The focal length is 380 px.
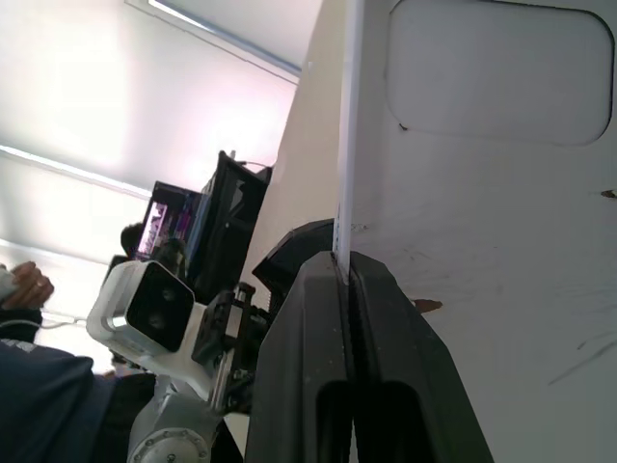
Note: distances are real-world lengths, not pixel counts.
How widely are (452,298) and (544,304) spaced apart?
3.0 centimetres

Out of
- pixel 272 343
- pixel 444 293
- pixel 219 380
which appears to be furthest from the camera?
pixel 219 380

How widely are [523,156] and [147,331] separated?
18.6cm

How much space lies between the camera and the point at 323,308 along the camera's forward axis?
0.069 metres

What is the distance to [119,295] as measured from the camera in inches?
7.68

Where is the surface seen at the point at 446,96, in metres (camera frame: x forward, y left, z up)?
(0.124, -0.047, 0.044)

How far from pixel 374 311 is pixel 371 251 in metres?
0.046

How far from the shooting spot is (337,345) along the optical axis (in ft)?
0.203

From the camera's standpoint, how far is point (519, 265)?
0.378 feet

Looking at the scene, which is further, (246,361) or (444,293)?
(246,361)

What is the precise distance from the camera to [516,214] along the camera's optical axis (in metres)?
0.118

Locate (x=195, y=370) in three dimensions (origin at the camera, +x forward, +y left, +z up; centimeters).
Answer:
(21.7, 6.2, -8.0)

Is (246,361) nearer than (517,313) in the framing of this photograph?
No

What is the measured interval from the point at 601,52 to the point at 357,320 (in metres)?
0.139

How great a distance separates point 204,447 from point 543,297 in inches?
9.66

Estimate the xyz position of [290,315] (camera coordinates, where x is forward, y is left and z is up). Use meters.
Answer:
(0.070, 0.002, -0.016)

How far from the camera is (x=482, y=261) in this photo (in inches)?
4.49

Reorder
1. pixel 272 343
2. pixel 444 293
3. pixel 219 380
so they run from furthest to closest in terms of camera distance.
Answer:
pixel 219 380, pixel 444 293, pixel 272 343

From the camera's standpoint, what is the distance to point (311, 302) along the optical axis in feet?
0.229

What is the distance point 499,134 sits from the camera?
12.4 centimetres

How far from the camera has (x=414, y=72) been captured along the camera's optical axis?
124 mm

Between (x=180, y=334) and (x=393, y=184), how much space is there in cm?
15.9

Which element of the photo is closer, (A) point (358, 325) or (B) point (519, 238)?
(A) point (358, 325)
